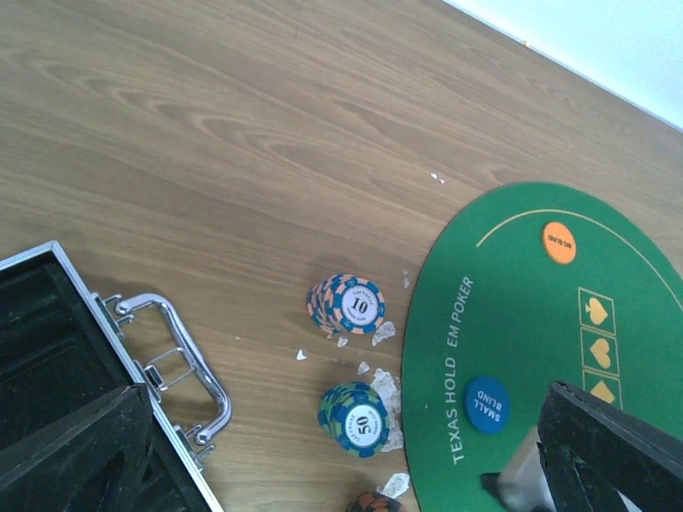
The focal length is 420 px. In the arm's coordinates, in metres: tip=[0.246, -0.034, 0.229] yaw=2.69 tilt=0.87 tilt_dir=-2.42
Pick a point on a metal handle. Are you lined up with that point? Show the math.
Metal handle: at (124, 308)
Spot straight below the gripper: (212, 410)
Offset right in the image ≈ -0.062 m
Offset up in the image ≈ 0.061 m
Image right, in the arm's axes = (cos(yaw), sin(yaw)) = (cos(2.69), sin(2.69)) = (-0.900, 0.436)
Image up, in the arm's axes = (-sin(yaw), cos(yaw)) = (-0.436, -0.900)
Move = offset right × image right + offset up × image up = -0.062 × (-0.900, 0.436) + 0.061 × (-0.436, -0.900) = (0.029, -0.082) m
Goal = tip + move = (0.246, -0.034) + (0.029, -0.082) = (0.275, -0.116) m
Length of the move = √(0.029² + (-0.082)²) = 0.087 m
Lined up (within 0.02 m)? 0.087 ≥ 0.02, so no
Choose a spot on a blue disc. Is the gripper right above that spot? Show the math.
Blue disc: at (487, 400)
Spot straight below the gripper: (212, 410)
Offset right in the image ≈ 0.233 m
Offset up in the image ≈ 0.004 m
Image right, in the arm's axes = (cos(yaw), sin(yaw)) = (cos(2.69), sin(2.69)) = (-0.900, 0.436)
Image up, in the arm's axes = (-sin(yaw), cos(yaw)) = (-0.436, -0.900)
Move = offset right × image right + offset up × image up = 0.233 × (-0.900, 0.436) + 0.004 × (-0.436, -0.900) = (-0.211, 0.098) m
Goal = tip + move = (0.246, -0.034) + (-0.211, 0.098) = (0.035, 0.064) m
Length of the move = √((-0.211)² + 0.098²) = 0.233 m
Lined up (within 0.02 m)? 0.233 ≥ 0.02, so no
